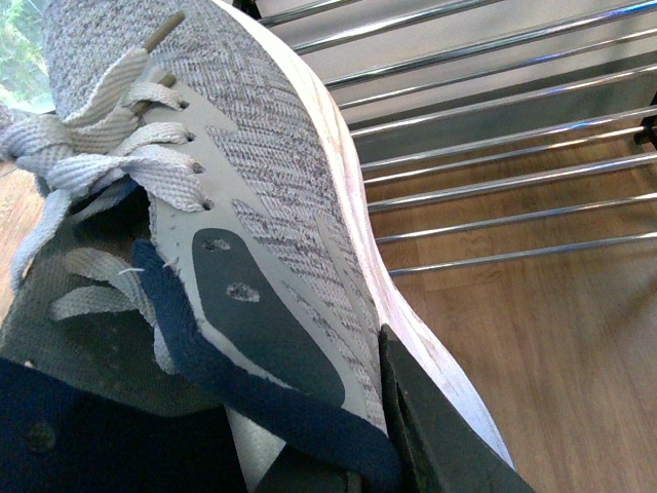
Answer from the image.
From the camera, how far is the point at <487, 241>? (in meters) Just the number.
0.624
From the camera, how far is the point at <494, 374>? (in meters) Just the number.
0.532
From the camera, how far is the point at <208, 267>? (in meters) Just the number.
0.069
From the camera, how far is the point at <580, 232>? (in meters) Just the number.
0.596
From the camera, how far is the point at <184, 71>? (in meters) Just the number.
0.109
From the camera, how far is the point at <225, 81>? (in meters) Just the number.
0.109
